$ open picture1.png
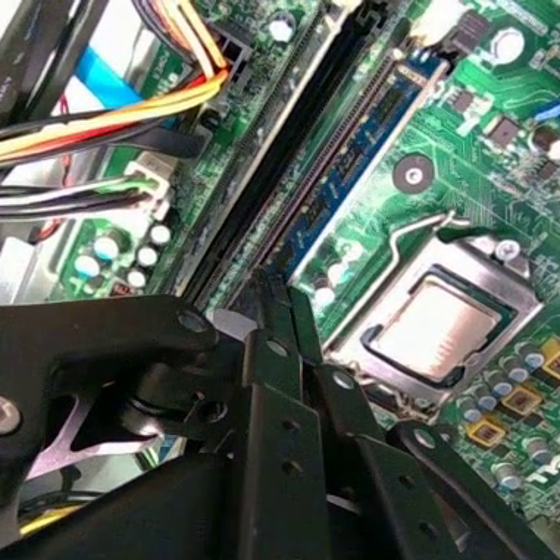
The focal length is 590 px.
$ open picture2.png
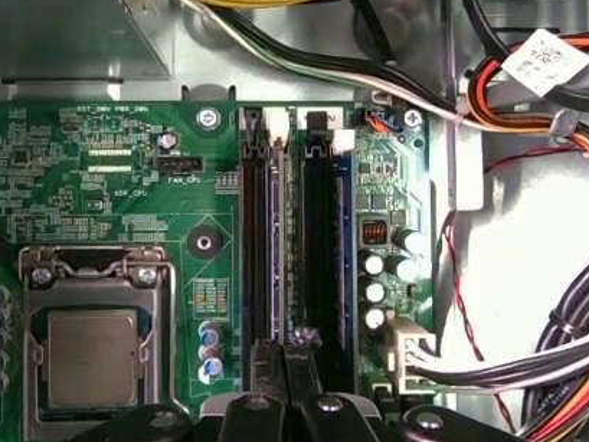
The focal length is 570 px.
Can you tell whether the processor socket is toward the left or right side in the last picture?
left
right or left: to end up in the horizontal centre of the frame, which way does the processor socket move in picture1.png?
left
